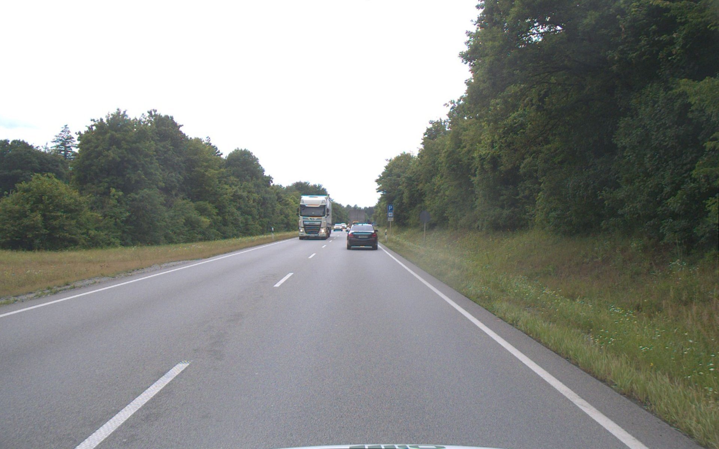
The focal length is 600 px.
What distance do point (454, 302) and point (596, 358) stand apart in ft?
18.1

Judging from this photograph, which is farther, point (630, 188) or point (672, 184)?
point (630, 188)

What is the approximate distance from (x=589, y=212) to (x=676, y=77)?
6.30m

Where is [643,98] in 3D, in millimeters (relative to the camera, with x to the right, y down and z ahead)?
(6278, -2646, 13671)

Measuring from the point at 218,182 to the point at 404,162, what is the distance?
79.0 feet

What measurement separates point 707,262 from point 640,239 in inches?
145

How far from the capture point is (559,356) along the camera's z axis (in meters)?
7.01

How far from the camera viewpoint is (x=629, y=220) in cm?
1549

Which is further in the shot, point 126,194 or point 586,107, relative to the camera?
point 126,194

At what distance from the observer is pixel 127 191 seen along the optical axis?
51.4 meters

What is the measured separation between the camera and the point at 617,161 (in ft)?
52.9

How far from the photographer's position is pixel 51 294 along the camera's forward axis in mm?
12771

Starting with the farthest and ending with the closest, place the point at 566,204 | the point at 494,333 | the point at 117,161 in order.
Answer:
the point at 117,161
the point at 566,204
the point at 494,333

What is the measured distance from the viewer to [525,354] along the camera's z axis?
23.5 ft

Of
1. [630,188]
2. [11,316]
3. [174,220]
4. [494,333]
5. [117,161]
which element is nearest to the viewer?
[494,333]

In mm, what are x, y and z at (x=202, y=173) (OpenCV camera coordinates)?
(-18769, -5199, 69474)

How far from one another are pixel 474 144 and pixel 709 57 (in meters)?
22.1

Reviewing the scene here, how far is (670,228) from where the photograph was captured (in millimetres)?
12836

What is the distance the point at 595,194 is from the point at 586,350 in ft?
40.1

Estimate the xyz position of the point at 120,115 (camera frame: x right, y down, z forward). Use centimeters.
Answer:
(-2098, -862, 5169)

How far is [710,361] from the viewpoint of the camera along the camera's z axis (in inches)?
257

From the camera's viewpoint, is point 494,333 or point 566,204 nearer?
point 494,333

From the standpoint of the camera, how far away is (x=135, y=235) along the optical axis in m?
49.7
